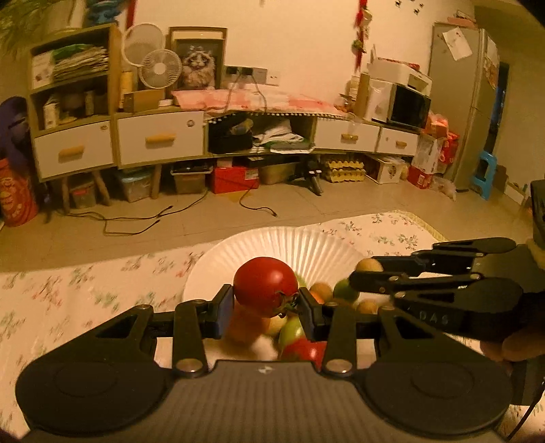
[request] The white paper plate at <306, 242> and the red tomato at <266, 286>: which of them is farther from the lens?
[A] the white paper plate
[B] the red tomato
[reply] A
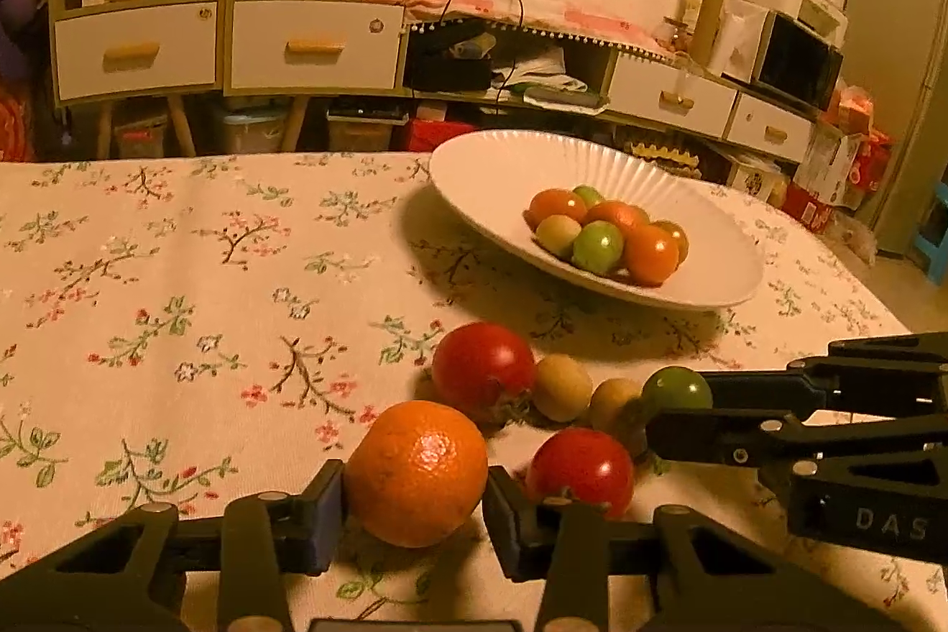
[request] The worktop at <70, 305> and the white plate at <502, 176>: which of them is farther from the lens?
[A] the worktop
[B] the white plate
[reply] B
